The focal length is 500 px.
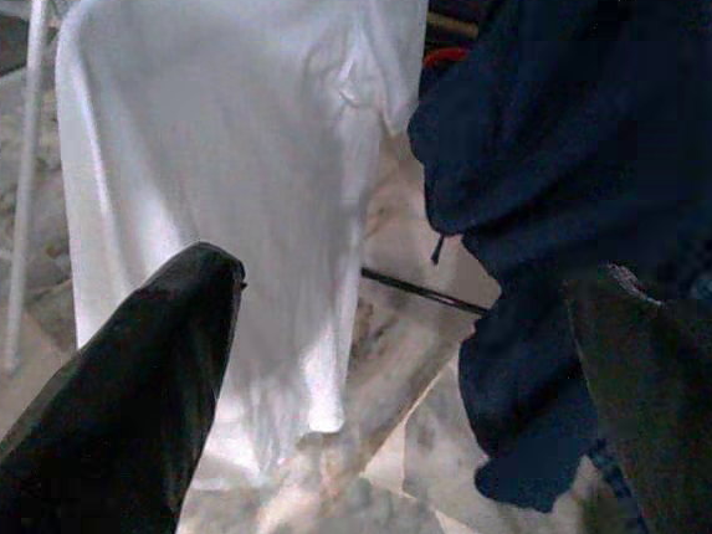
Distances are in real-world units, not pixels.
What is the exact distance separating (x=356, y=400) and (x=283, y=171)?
1.811ft

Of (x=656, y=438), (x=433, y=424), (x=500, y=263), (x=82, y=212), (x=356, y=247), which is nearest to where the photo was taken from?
(x=656, y=438)

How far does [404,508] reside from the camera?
756mm

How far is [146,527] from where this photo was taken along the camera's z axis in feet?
0.218

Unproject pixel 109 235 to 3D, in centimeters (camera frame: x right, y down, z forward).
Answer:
(-12.8, -1.7, 26.0)

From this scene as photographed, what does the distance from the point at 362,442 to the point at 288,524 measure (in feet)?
0.538

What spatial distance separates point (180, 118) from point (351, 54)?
204mm

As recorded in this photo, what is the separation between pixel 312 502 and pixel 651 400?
0.751 meters

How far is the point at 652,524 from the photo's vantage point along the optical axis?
7.5cm

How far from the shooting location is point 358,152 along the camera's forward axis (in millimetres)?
520

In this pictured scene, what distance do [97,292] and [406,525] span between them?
24.67 inches

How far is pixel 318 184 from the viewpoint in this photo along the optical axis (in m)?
0.463

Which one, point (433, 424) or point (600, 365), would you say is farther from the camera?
point (433, 424)

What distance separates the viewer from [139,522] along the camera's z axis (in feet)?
0.214

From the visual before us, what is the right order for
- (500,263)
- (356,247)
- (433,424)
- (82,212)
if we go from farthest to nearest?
(433,424) → (356,247) → (500,263) → (82,212)

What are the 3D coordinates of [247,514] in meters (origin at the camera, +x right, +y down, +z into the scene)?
(-0.154, 0.353, 0.717)

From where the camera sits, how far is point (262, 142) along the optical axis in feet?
1.179

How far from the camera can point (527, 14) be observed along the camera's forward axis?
279mm

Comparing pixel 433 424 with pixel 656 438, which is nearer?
pixel 656 438

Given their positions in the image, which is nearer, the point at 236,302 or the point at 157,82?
the point at 236,302

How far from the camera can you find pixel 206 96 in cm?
29.5

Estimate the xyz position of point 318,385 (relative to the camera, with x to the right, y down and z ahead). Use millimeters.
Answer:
(-48, 152, 644)

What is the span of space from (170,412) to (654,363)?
0.069 m
